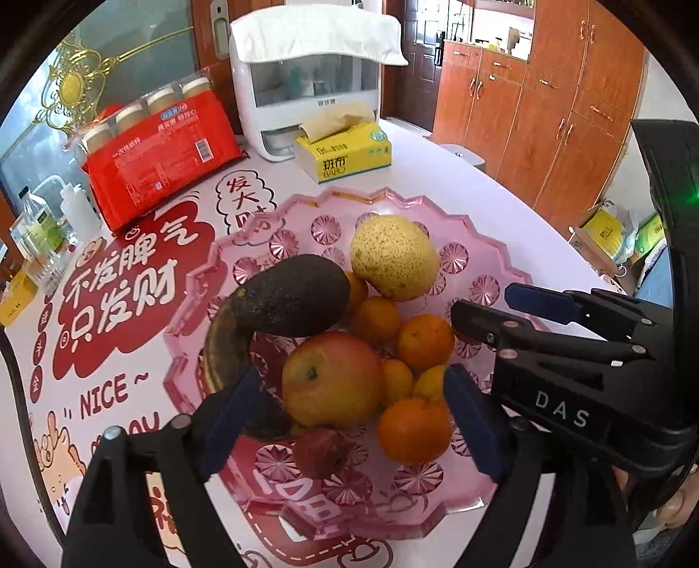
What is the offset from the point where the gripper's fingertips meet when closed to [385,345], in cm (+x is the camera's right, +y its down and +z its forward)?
(3.0, 0.4, 7.7)

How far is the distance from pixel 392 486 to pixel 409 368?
0.09m

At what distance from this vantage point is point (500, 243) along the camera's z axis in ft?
0.67

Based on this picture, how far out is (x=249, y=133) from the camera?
1.303 feet

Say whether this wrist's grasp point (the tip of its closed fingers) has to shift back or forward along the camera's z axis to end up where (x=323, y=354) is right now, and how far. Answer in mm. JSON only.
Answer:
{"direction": "forward", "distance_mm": 26}

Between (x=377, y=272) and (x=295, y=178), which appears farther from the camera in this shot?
(x=295, y=178)

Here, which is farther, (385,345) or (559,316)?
(385,345)

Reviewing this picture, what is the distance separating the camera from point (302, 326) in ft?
0.55

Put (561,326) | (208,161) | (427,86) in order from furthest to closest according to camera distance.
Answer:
(427,86), (208,161), (561,326)

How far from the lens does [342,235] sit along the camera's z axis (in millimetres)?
256

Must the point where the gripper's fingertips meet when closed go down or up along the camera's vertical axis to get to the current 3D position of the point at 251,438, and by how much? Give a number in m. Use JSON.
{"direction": "down", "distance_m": 0.051}

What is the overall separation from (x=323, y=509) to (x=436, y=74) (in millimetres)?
3037

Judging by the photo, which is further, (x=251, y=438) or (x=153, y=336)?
(x=153, y=336)

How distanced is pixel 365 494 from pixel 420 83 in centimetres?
316.1

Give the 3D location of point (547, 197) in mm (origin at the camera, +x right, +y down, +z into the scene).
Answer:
(1238, -615, 1243)

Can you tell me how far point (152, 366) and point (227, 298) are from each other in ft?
0.43

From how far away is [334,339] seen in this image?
16.4cm

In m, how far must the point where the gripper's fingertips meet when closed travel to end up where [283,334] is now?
0.06

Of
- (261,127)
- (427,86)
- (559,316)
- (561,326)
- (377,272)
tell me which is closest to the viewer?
(559,316)

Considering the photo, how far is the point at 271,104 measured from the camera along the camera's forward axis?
0.33 metres

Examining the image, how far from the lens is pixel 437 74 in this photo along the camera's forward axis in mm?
1863

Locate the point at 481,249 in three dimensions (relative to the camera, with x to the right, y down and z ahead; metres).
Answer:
(0.118, -0.041, 0.216)

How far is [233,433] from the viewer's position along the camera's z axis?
0.08 metres

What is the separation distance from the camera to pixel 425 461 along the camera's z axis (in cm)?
13.2

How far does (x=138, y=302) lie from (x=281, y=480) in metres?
0.27

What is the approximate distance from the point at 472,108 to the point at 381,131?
1.66 m

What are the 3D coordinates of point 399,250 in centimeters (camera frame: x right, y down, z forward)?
(3.6, -3.3, 18.6)
